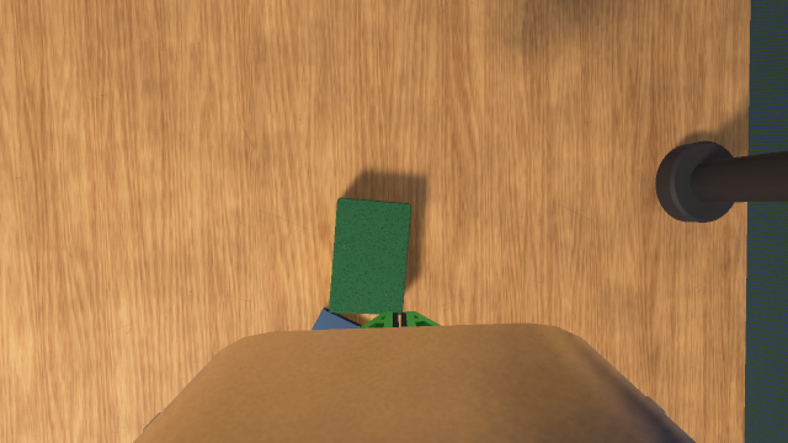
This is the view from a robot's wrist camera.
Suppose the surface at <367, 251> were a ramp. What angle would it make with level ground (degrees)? Roughly 0°.
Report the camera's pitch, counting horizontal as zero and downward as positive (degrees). Roughly 81°.
